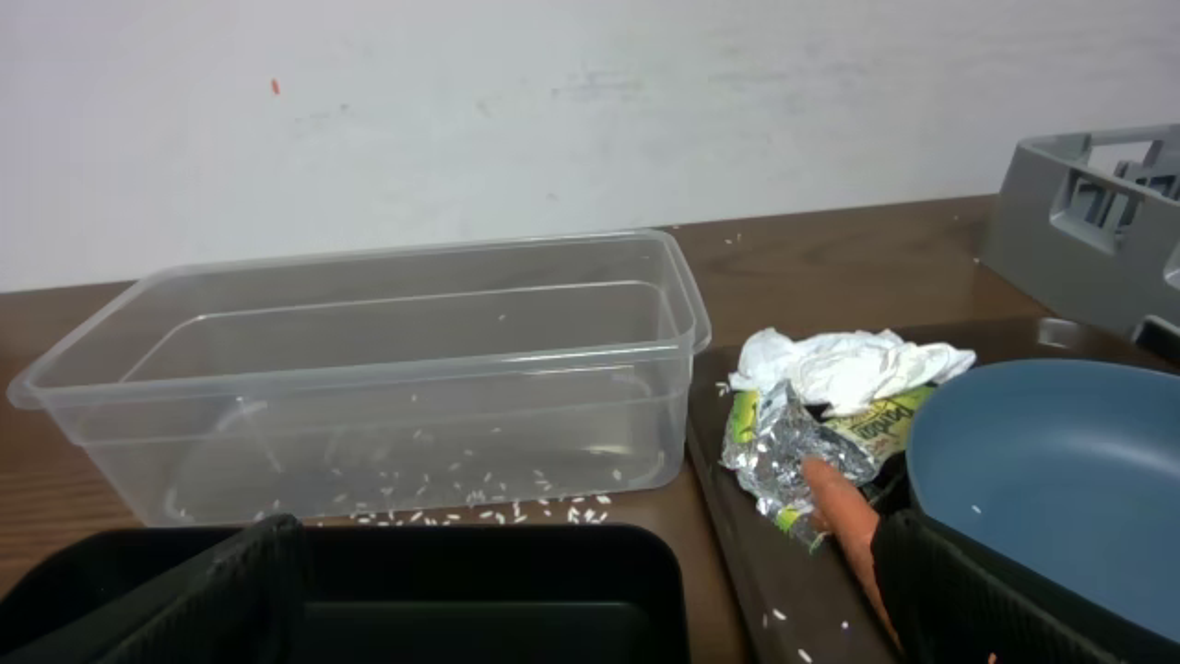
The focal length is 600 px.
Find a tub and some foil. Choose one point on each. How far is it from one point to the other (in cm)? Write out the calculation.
Tub: at (386, 386), depth ≈ 26.5 cm
Foil: at (778, 452), depth ≈ 30.6 cm
Difference across the image ≈ 19.0 cm
Depth difference = 30.6 - 26.5 = 4.1 cm
Distance = √(difference across the image² + depth difference²) = √(19.0² + 4.1²) = 19.4 cm
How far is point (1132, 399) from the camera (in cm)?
29.9
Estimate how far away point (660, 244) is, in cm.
35.4
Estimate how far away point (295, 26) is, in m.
0.495
